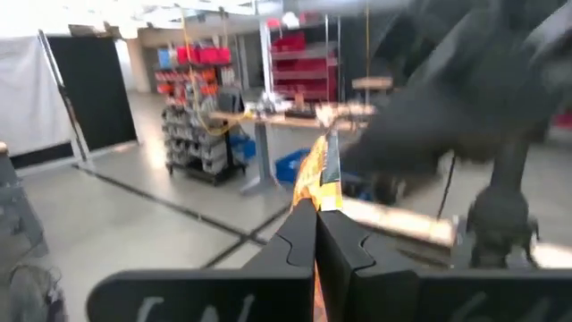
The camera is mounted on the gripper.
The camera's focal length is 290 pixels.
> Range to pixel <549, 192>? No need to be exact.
about 2.5 metres
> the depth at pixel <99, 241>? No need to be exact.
about 2.3 metres
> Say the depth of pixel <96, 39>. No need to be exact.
about 4.0 metres
